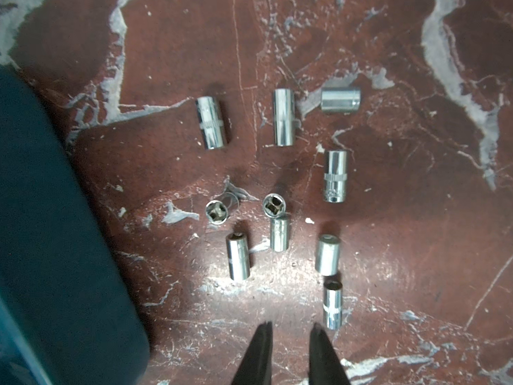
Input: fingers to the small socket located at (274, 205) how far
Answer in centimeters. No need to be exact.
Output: About 6 cm
